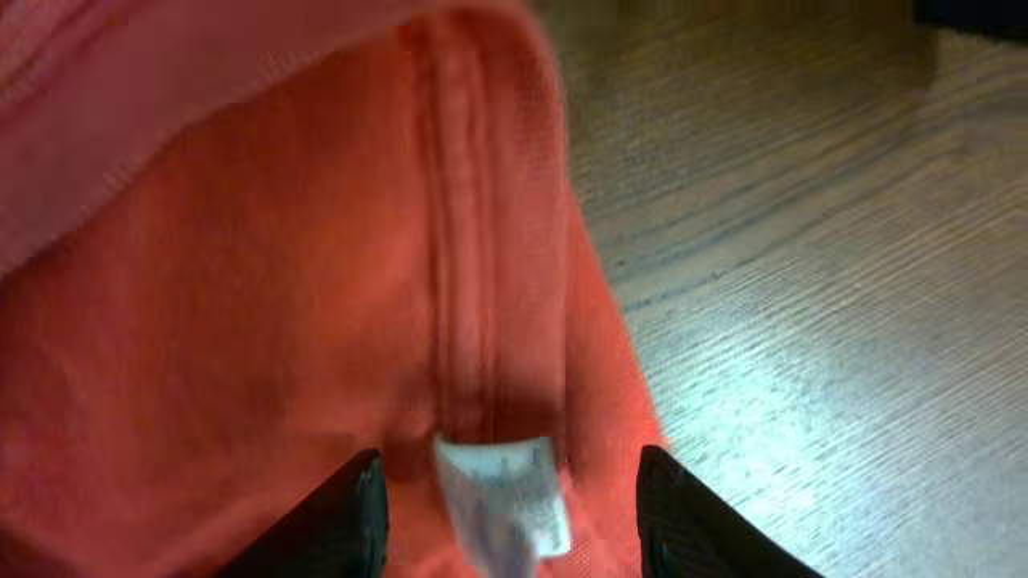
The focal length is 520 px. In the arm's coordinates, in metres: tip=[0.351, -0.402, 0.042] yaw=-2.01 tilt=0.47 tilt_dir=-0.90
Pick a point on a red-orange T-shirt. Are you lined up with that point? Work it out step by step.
Red-orange T-shirt: pixel (241, 320)
Where the gripper would land: (475, 409)
Offset right in the picture ≈ -0.058 m
Offset up in the picture ≈ 0.025 m
Picture right, in the arm's axes = (cos(yaw), sin(yaw)) = (cos(-2.01), sin(-2.01)) = (-0.425, -0.905)
Picture up, in the arm's axes = (-sin(yaw), cos(yaw)) = (0.905, -0.425)
Move = offset right × picture right + offset up × picture up = -0.058 × (-0.425, -0.905) + 0.025 × (0.905, -0.425) = (0.047, 0.042) m
Target = tip + move = (0.351, -0.402) + (0.047, 0.042) = (0.398, -0.360) m
Length of the move = √(0.047² + 0.042²) = 0.063 m
Lined up (within 0.02 m)? 0.063 ≥ 0.02, so no
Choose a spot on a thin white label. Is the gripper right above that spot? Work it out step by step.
Thin white label: pixel (511, 498)
Where the gripper would land: (475, 409)
Offset right in the picture ≈ 0.009 m
Offset up in the picture ≈ -0.022 m
Picture right, in the arm's axes = (cos(yaw), sin(yaw)) = (cos(-2.01), sin(-2.01)) = (-0.425, -0.905)
Picture up, in the arm's axes = (-sin(yaw), cos(yaw)) = (0.905, -0.425)
Move = offset right × picture right + offset up × picture up = 0.009 × (-0.425, -0.905) + (-0.022) × (0.905, -0.425) = (-0.024, 0.001) m
Target = tip + move = (0.351, -0.402) + (-0.024, 0.001) = (0.327, -0.401) m
Length of the move = √((-0.024)² + 0.001²) = 0.024 m
Lined up (within 0.02 m)? 0.024 ≥ 0.02, so no
